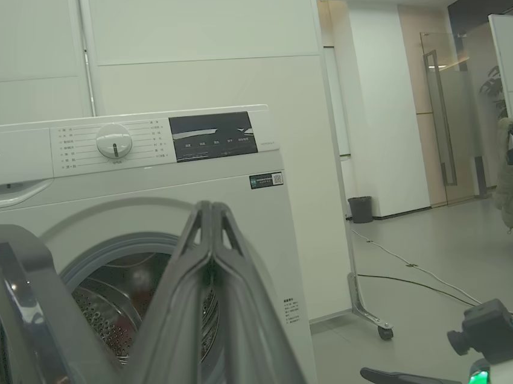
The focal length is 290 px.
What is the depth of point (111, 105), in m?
0.933
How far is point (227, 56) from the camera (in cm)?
101.5
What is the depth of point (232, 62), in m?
1.028
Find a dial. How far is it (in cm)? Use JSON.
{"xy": [112, 138], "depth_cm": 42.4}
